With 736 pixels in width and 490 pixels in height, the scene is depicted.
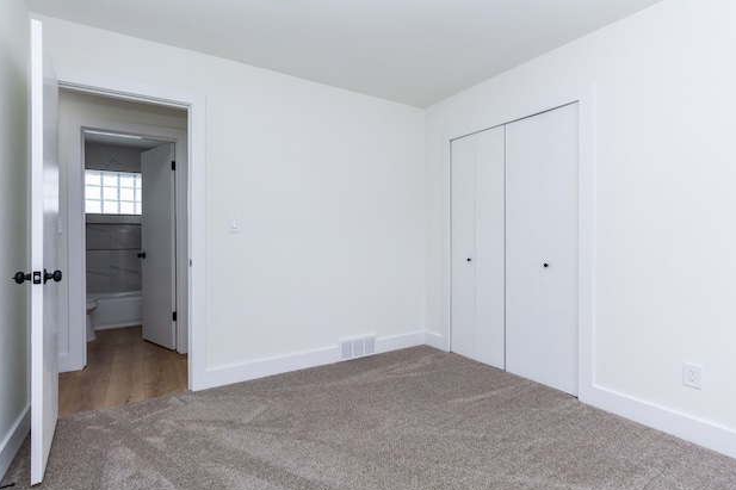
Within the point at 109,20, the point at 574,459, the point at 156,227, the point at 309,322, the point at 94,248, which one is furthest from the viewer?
the point at 94,248

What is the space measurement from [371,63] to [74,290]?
9.80ft

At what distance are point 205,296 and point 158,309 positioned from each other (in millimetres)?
1600

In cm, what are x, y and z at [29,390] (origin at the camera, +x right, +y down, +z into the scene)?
(-197, 85, 230)

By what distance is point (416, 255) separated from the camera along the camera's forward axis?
3.92 metres

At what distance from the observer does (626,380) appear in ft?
7.75

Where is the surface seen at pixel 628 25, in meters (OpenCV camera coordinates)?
(1.52, -1.29, 2.33)

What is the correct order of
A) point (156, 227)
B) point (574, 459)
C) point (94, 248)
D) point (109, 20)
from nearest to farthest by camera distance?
point (574, 459)
point (109, 20)
point (156, 227)
point (94, 248)

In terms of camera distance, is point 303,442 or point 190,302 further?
point 190,302

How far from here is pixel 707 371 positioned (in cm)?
204

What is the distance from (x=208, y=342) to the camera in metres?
2.80

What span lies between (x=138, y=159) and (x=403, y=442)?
5625mm

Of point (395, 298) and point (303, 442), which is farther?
point (395, 298)

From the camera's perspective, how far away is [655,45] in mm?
2218

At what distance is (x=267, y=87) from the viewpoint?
3044 mm

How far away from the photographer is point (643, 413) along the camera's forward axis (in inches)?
89.4

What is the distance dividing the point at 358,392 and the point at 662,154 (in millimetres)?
2332

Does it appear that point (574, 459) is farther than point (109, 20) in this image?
No

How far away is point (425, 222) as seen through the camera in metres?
3.96

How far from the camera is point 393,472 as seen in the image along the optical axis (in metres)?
1.78

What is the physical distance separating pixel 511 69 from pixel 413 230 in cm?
161

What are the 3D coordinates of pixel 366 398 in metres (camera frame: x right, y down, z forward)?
(-0.01, 1.01, 2.61)

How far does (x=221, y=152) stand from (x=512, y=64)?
2.24 meters
